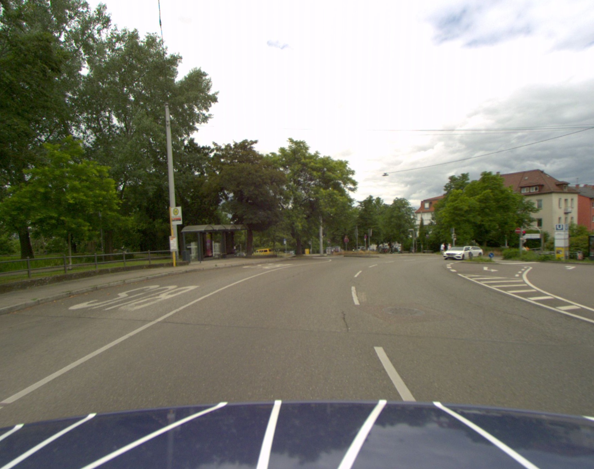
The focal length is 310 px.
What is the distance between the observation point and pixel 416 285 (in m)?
12.3

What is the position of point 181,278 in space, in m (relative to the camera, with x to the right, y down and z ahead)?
(-5.34, 2.02, 13.81)

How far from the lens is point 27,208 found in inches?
550

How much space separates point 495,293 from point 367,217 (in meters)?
38.7

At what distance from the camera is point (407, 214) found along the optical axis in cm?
5122

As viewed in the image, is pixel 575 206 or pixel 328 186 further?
pixel 575 206

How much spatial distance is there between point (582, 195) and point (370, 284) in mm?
81897

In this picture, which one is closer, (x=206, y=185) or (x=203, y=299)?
(x=203, y=299)

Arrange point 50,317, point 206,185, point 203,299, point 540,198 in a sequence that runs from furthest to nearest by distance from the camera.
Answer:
point 540,198
point 206,185
point 203,299
point 50,317

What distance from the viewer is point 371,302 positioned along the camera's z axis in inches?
338

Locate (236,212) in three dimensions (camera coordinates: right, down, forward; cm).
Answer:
(-519, -184, 2615)

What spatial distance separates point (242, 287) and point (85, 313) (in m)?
4.97

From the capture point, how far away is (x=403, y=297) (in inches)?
377

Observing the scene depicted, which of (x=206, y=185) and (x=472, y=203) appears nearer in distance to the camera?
(x=206, y=185)

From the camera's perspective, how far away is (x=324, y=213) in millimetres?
31252

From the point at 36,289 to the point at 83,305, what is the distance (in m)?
3.21

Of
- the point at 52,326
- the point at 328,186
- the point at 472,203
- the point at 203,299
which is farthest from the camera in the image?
the point at 472,203

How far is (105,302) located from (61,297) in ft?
4.77

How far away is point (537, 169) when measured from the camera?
222 ft

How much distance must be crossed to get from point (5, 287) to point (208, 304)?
6621 millimetres

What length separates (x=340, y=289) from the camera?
11.0 meters

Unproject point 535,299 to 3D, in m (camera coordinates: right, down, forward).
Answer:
(6.92, 1.92, 9.44)

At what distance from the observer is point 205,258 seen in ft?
75.5
